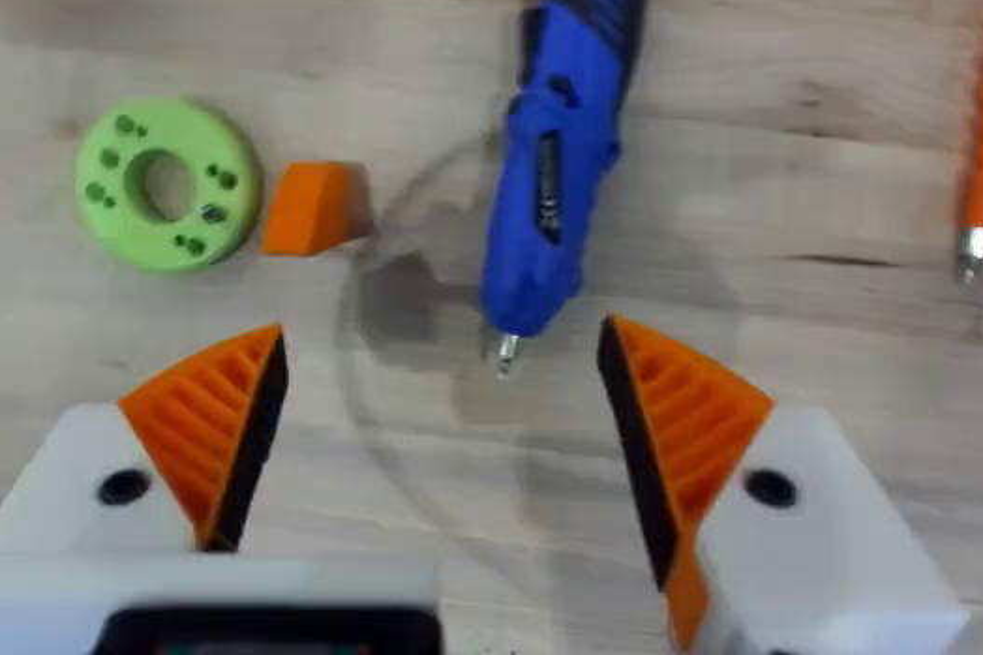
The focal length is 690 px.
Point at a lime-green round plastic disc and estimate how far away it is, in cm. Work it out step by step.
Position in the image: (149, 128)
Edge pixels: (77, 185), (257, 185)
Span in the image = 257 - 77 = 180 px
Physical span ~ 9.1 cm
Distance = focal length * physical span / span in the image = 690 * 9.1 / 180 = 34.9 cm
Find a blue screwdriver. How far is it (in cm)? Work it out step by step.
Position in the image: (582, 29)
Edge pixels: (505, 167), (599, 182)
Span in the image = sqrt((599 - 505)**2 + (182 - 167)**2) = 95 px
Physical span ~ 4.4 cm
Distance = focal length * physical span / span in the image = 690 * 4.4 / 95 = 32.0 cm
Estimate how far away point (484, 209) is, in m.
0.355
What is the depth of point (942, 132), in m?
0.335
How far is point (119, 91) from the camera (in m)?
0.356
